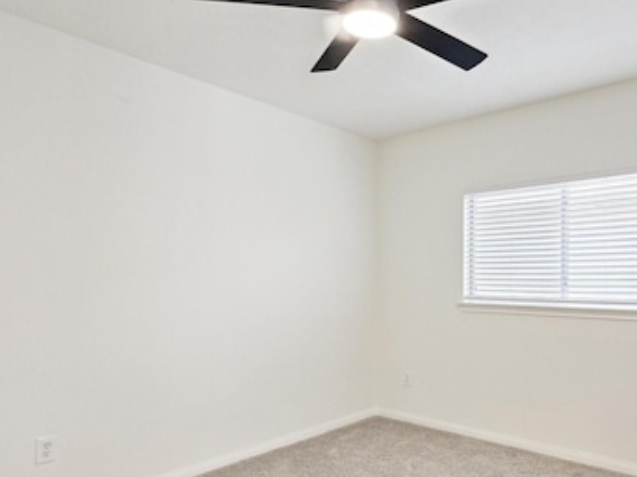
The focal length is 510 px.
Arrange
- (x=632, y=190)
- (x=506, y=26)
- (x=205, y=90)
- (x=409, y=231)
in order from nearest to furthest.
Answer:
1. (x=506, y=26)
2. (x=632, y=190)
3. (x=205, y=90)
4. (x=409, y=231)

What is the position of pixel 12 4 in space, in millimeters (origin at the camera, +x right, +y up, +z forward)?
(-1314, 1034, 2660)

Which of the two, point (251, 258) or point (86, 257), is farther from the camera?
point (251, 258)

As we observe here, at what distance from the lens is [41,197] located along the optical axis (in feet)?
9.23

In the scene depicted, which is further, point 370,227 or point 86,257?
point 370,227

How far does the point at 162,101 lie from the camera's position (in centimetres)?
324

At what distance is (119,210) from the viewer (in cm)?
306

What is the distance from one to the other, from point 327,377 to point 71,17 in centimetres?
273

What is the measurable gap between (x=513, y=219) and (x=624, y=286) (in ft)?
3.03

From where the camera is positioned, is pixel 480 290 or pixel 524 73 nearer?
pixel 524 73

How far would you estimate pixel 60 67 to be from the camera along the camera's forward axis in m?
2.89

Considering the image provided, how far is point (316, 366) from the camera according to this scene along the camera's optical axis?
3.90 metres

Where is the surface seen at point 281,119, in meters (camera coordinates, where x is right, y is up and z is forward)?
(-0.22, 0.84, 3.80)

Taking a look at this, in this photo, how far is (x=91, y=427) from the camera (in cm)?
288

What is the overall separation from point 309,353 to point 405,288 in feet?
3.10

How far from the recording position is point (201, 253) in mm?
3372

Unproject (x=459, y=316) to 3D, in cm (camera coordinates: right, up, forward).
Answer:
(109, -60, 371)

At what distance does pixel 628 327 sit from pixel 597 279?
36 centimetres

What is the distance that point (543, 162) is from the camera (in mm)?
3249

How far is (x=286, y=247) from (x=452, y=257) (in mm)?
1245

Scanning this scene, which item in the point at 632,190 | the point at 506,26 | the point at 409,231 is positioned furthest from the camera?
the point at 409,231

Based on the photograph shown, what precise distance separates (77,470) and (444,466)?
6.56 ft

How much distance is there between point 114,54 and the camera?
306 centimetres
